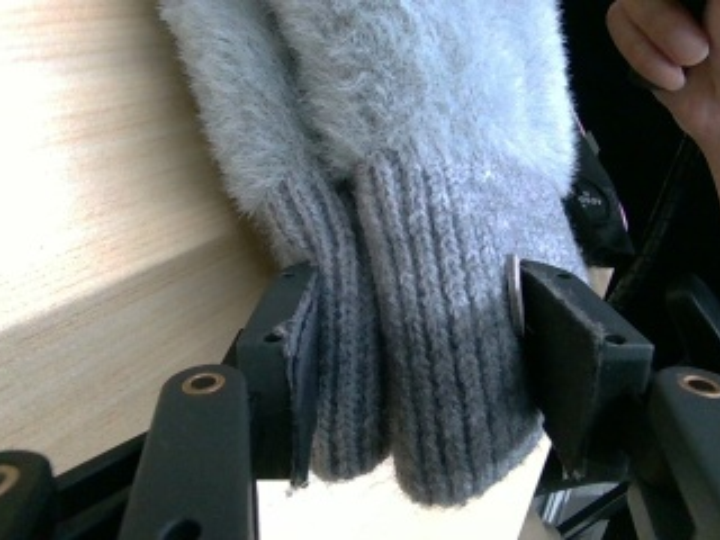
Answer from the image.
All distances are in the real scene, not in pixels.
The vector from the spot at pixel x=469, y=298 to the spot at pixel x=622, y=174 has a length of 41 cm.
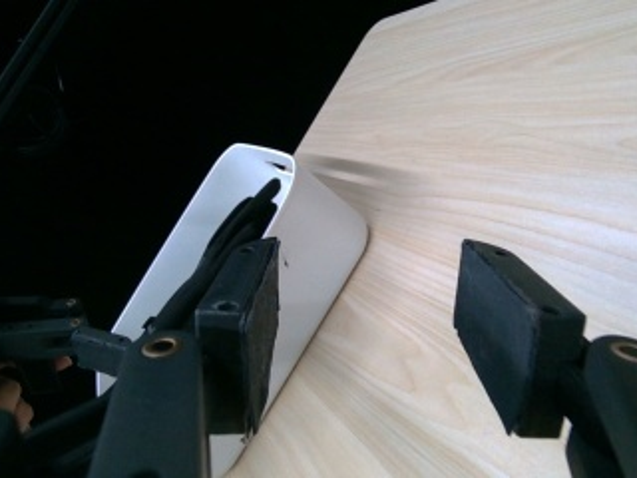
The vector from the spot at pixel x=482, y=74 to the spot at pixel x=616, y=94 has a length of 12 cm.
